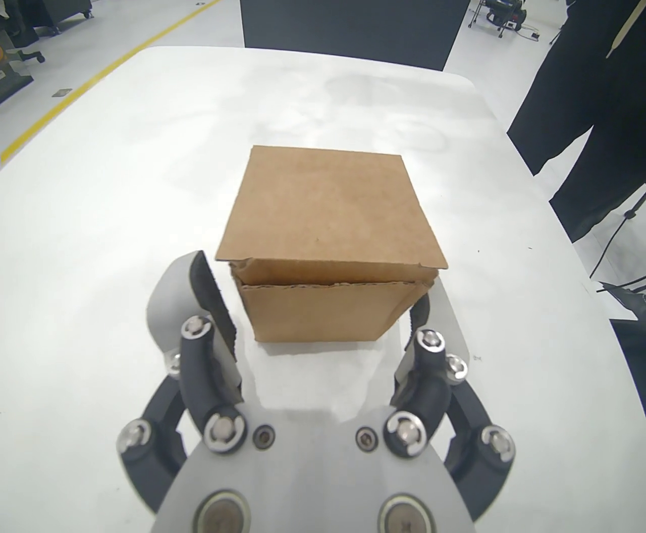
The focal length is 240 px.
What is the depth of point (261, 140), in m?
0.268
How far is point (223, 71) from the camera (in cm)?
35.5
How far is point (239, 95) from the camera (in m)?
0.318
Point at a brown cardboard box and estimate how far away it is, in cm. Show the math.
Position in the image: (328, 245)
Edges: (221, 241), (442, 254)
Size in the image = sqrt((442 - 221)^2 + (254 - 241)^2) = 221 px
Actual size: about 7.8 cm
Depth = focal length * actual size / size in the image = 240 * 7.8 / 221 = 8.5 cm
